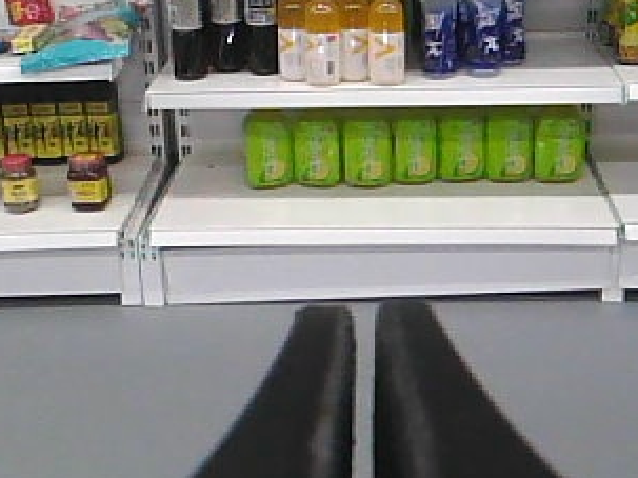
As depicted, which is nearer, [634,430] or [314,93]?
[634,430]

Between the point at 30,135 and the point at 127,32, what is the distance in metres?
0.330

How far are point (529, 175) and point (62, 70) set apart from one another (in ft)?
3.085

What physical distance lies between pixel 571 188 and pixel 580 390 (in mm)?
476

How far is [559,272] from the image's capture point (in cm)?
198.0

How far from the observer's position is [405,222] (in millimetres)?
1987

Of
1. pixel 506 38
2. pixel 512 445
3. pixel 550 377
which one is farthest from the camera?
pixel 506 38

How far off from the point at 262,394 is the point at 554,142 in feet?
6.643

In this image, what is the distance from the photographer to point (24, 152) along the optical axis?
2136mm

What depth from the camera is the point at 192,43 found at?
1963 mm

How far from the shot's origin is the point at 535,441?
165.5cm

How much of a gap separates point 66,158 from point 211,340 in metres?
0.526

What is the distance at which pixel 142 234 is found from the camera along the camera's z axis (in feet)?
6.607

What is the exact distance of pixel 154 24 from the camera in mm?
2104

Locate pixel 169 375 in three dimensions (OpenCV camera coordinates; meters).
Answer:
(-0.259, 0.234, 1.855)

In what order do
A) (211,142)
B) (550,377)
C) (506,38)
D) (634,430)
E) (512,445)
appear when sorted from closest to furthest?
(512,445)
(634,430)
(550,377)
(506,38)
(211,142)

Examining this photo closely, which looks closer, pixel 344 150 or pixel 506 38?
pixel 506 38

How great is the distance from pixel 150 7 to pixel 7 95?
0.338 metres

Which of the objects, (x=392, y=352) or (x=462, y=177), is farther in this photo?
(x=462, y=177)

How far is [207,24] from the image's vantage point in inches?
78.61

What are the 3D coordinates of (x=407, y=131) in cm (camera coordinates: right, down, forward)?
(17.4, -21.3, 205.7)

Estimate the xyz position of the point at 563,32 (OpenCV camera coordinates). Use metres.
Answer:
(0.514, -0.434, 2.150)

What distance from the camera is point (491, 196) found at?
205.7cm
